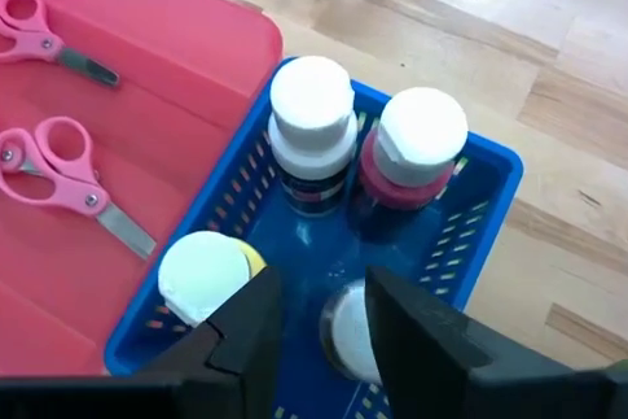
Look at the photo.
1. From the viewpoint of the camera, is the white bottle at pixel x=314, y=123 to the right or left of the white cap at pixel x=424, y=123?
Left.
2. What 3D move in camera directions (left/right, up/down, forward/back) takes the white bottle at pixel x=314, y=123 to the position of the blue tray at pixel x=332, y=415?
Right: 1.3 cm, down: 12.4 cm and forward: 7.1 cm.
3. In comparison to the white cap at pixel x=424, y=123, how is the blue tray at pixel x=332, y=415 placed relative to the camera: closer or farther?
Farther.
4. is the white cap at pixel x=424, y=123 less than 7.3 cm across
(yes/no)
Yes.
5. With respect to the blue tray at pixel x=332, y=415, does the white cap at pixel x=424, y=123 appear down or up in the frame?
Up.
